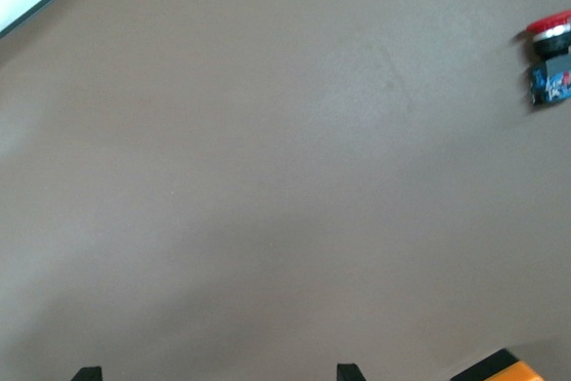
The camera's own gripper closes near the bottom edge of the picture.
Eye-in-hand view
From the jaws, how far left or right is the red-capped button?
Right: 299 millimetres
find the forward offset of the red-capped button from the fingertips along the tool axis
227 millimetres
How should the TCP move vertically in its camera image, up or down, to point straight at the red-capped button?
Up
